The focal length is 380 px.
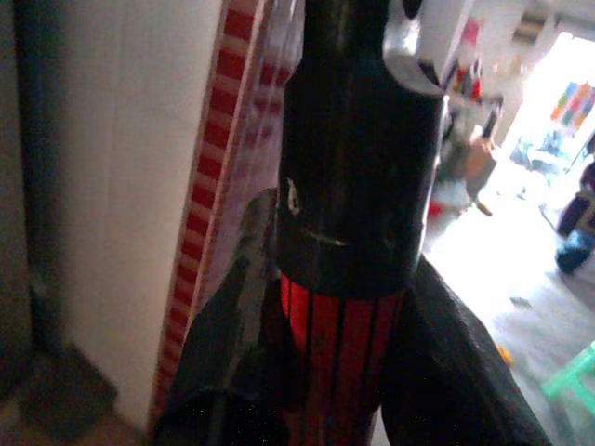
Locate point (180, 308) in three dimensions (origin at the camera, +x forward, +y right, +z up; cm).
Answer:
(66.3, -20.8, -15.2)

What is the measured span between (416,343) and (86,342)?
3.194ft

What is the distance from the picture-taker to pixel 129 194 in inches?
25.80

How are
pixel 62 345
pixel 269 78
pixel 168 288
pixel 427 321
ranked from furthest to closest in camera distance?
1. pixel 62 345
2. pixel 168 288
3. pixel 269 78
4. pixel 427 321

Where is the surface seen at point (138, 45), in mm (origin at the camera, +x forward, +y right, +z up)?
(554, -237, 260)

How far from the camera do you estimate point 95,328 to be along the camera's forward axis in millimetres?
825

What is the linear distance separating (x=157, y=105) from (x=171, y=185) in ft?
0.40

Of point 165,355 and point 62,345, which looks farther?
point 62,345

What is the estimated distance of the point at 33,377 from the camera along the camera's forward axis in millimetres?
835

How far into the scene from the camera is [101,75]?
0.61 m

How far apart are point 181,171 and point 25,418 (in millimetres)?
695

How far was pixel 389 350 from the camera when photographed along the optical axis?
0.07 metres

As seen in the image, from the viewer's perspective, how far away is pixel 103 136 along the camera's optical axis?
647mm

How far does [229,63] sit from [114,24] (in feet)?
0.72

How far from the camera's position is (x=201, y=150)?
551mm

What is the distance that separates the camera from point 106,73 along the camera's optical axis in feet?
1.98

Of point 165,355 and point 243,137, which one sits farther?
point 165,355

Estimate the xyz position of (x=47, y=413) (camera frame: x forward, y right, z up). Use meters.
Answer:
(0.806, -0.539, -0.412)

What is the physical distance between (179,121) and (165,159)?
0.232ft

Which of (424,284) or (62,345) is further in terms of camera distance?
(62,345)

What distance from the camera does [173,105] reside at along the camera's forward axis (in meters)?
0.56

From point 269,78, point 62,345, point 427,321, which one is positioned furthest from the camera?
point 62,345

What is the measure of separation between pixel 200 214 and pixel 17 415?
2.181 feet
